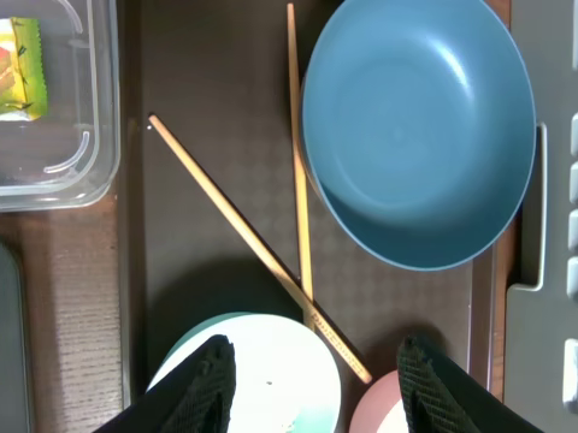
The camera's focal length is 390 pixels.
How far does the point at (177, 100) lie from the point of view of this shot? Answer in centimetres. 24.9cm
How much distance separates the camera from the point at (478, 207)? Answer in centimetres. 30.8cm
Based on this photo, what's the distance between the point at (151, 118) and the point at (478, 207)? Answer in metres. 0.252m
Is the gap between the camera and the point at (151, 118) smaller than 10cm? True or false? false
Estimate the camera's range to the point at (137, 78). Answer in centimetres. 24.0cm
